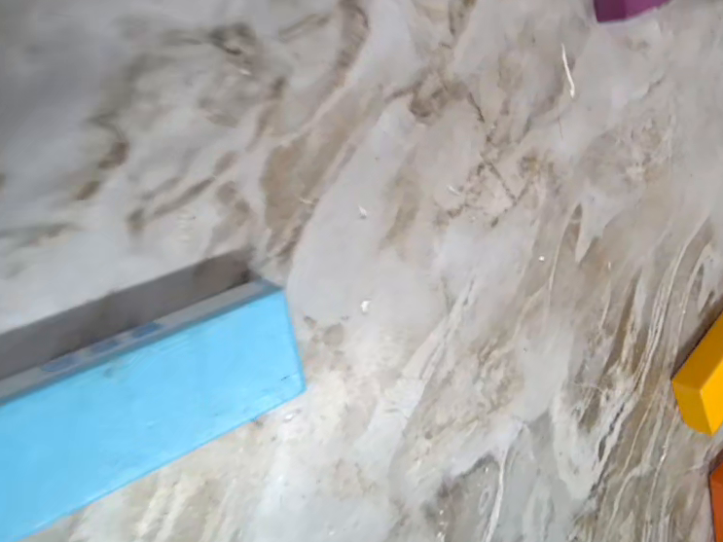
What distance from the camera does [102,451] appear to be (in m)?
0.16

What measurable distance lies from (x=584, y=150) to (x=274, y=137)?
0.13m

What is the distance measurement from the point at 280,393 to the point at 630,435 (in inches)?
7.15

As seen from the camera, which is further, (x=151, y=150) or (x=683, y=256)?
(x=683, y=256)

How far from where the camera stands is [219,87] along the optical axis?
0.17 meters

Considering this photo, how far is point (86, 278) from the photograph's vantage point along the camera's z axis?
6.34 inches

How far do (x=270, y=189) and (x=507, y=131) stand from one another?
8.8cm

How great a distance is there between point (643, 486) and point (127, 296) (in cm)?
24.4

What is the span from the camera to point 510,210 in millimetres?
225

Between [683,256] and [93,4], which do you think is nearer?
[93,4]

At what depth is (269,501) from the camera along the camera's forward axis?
19.7 centimetres

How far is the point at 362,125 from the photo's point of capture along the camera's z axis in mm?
189

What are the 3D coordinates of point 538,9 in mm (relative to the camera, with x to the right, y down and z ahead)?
(62, -85, 217)

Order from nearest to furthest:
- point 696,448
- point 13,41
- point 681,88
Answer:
point 13,41 < point 681,88 < point 696,448

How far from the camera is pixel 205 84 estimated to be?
6.50 inches

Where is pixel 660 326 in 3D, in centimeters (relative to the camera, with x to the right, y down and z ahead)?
(13.5, 2.3, 28.4)

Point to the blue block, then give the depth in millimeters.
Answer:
(85, 426), 153 millimeters

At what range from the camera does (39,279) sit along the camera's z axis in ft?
0.51
